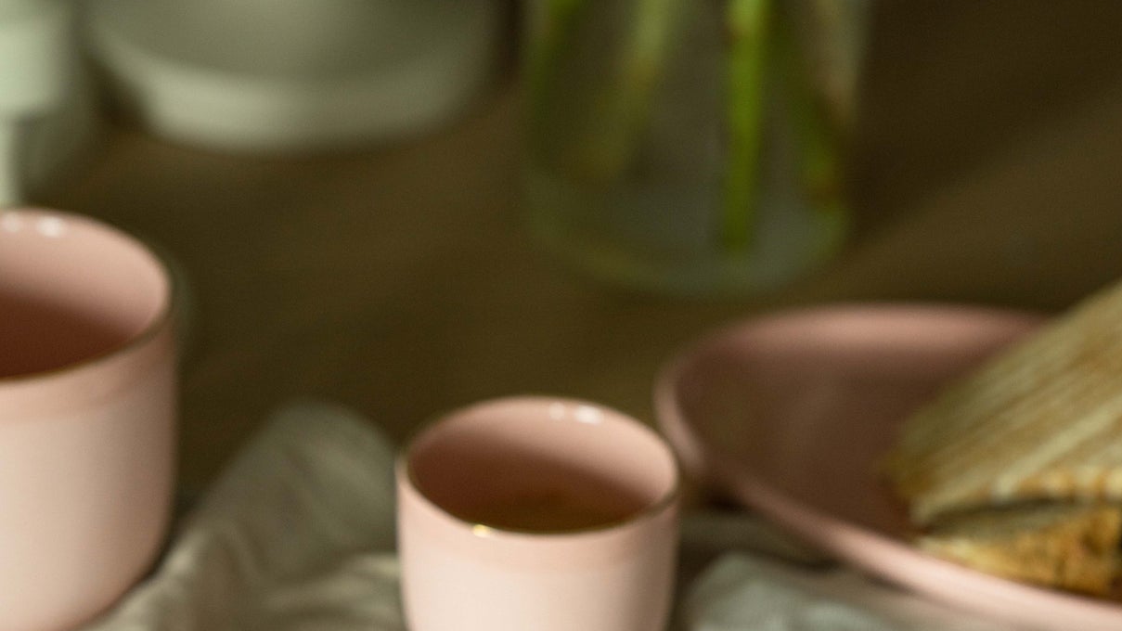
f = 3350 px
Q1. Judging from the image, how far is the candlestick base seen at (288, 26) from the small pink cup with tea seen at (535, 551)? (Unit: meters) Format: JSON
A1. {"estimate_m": 0.382}

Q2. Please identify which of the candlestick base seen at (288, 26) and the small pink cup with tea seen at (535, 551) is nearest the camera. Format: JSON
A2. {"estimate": "small pink cup with tea"}

